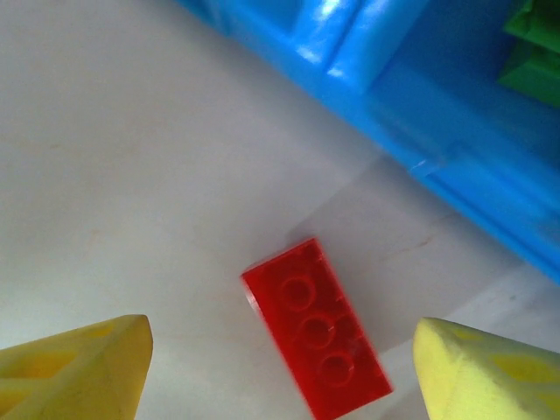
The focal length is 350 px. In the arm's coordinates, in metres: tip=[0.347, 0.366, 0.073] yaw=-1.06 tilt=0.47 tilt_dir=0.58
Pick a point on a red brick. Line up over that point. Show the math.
Red brick: at (317, 327)
Going straight down, the gripper lands at: (285, 302)
Gap right in the picture ≈ 0.012 m
Gap up in the picture ≈ -0.009 m
Picture right, in the arm's axes = (cos(yaw), sin(yaw)) = (cos(-1.06), sin(-1.06)) = (0.489, -0.872)
Picture up, in the arm's axes = (-sin(yaw), cos(yaw)) = (0.872, 0.489)
Move = gap right × picture right + gap up × picture up = 0.012 × (0.489, -0.872) + (-0.009) × (0.872, 0.489) = (-0.002, -0.015) m
Goal = tip + move = (0.347, 0.366) + (-0.002, -0.015) = (0.345, 0.351) m
Length of the move = √((-0.002)² + (-0.015)²) = 0.015 m
Already lined up (within 0.02 m)? 0.015 < 0.02, so yes
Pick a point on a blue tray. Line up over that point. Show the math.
Blue tray: at (455, 149)
Going straight down, the gripper lands at: (285, 302)
Gap right in the picture ≈ 0.045 m
Gap up in the picture ≈ 0.050 m
Picture right, in the arm's axes = (cos(yaw), sin(yaw)) = (cos(-1.06), sin(-1.06)) = (0.489, -0.872)
Picture up, in the arm's axes = (-sin(yaw), cos(yaw)) = (0.872, 0.489)
Move = gap right × picture right + gap up × picture up = 0.045 × (0.489, -0.872) + 0.050 × (0.872, 0.489) = (0.066, -0.015) m
Goal = tip + move = (0.347, 0.366) + (0.066, -0.015) = (0.413, 0.351) m
Length of the move = √(0.066² + (-0.015)²) = 0.068 m
Already lined up (within 0.02 m)? 0.068 ≥ 0.02, so no
